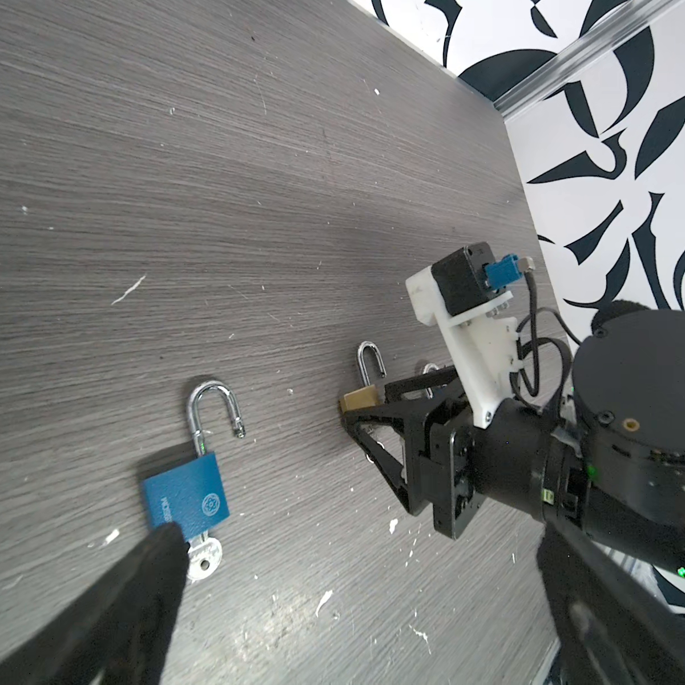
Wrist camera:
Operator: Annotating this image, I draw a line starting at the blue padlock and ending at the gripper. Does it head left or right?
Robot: Right.
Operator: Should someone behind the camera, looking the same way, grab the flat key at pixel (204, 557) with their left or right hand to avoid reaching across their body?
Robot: Left.
